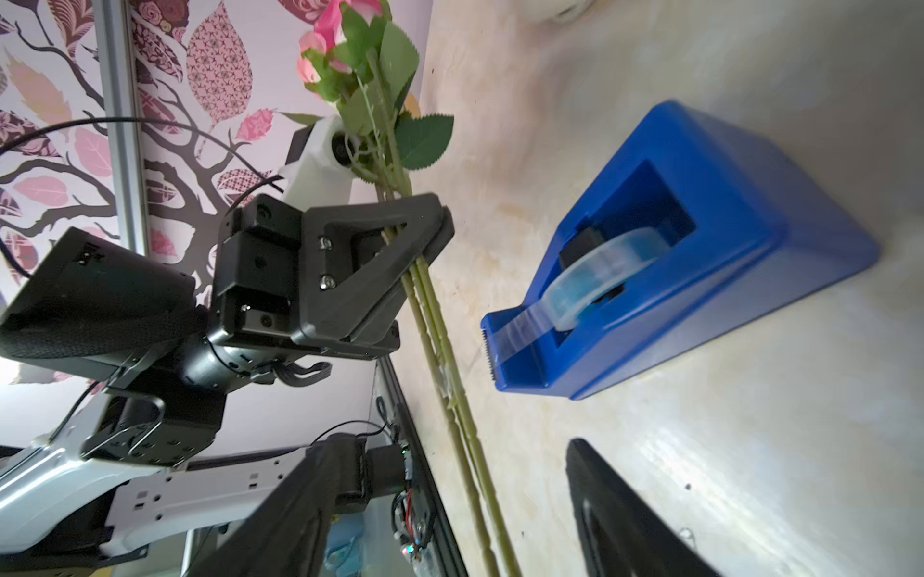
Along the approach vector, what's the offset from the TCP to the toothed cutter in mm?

92 mm.

